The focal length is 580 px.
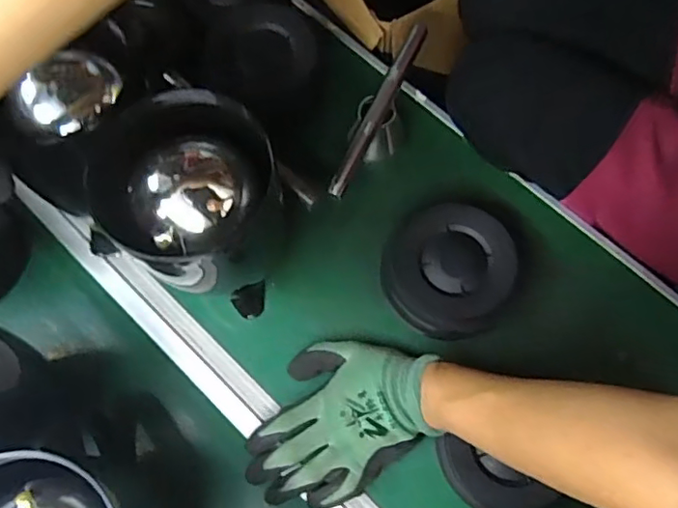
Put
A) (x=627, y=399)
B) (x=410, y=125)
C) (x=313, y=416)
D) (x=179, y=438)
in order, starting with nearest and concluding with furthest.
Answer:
1. (x=627, y=399)
2. (x=313, y=416)
3. (x=179, y=438)
4. (x=410, y=125)

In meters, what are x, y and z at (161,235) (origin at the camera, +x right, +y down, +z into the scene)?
(-0.123, -0.013, 0.403)

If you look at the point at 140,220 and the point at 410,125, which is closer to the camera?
the point at 140,220

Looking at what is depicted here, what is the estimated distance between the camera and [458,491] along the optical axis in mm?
494

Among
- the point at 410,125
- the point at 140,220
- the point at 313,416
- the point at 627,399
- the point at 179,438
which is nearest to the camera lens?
the point at 627,399

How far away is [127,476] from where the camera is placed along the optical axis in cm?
50.6

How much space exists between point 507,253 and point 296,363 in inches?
8.59

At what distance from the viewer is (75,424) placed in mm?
481

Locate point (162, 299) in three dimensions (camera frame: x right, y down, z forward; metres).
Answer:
(-0.169, 0.044, 0.557)

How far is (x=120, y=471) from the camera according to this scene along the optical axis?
505 millimetres

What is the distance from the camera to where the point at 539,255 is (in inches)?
23.06

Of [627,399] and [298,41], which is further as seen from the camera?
[298,41]

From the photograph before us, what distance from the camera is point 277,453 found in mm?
487

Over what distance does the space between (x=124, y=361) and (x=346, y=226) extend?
0.827ft

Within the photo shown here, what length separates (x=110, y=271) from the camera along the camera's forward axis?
571 millimetres

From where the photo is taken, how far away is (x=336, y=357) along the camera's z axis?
0.52m

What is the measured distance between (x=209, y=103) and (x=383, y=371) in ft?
0.86

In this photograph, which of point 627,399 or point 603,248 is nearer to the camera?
point 627,399

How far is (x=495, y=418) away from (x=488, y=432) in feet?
0.04

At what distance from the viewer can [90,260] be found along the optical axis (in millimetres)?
574

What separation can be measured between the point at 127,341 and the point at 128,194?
0.21 metres

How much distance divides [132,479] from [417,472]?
0.25 meters

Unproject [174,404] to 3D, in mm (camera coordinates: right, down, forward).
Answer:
(-160, 146, 563)
